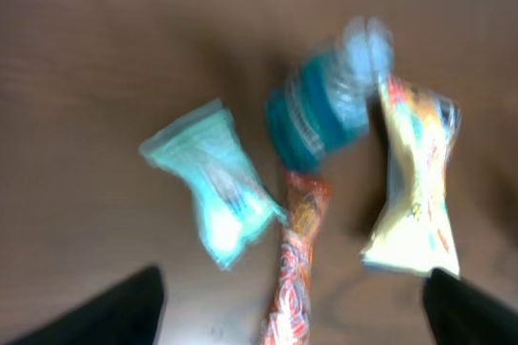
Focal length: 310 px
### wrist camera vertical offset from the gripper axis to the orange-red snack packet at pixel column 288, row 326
Down 17.8 centimetres.

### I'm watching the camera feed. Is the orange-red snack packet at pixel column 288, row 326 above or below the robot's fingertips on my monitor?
Below.

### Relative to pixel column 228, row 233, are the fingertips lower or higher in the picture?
Lower.

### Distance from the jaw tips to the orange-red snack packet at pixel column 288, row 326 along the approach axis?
12.1 centimetres.

